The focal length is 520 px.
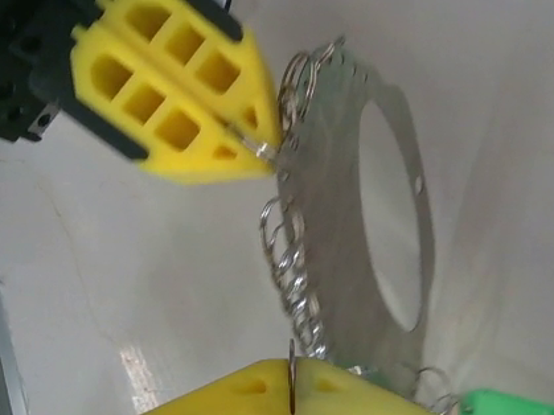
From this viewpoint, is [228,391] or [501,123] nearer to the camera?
[228,391]

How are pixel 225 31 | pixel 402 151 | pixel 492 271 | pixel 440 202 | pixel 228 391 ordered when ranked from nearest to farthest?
1. pixel 228 391
2. pixel 225 31
3. pixel 492 271
4. pixel 440 202
5. pixel 402 151

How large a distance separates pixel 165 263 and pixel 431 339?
161mm

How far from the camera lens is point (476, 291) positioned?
266 millimetres

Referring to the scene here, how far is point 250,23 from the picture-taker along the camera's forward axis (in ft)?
1.310

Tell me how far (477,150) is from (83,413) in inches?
10.62

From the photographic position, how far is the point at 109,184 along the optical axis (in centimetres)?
36.1

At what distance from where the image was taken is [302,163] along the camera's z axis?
0.157 m

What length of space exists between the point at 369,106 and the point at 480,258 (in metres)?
0.121

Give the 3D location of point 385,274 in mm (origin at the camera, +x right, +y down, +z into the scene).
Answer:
(59, 36, 283)

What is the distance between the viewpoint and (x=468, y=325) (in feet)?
0.851

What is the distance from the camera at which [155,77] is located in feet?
0.469

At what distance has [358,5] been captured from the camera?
378mm

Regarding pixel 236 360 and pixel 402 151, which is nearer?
pixel 236 360

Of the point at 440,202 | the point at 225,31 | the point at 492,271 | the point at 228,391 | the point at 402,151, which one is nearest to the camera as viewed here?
the point at 228,391

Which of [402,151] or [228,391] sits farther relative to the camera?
[402,151]

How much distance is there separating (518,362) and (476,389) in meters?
0.024

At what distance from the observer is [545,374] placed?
241 millimetres

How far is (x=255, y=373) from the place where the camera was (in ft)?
0.276

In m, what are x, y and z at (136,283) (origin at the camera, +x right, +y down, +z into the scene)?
(-0.086, 0.046, 0.320)

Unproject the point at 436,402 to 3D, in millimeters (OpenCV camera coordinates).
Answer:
(77, 93, 247)

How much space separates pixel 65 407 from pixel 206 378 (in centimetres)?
8.5

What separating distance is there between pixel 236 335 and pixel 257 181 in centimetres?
9.7
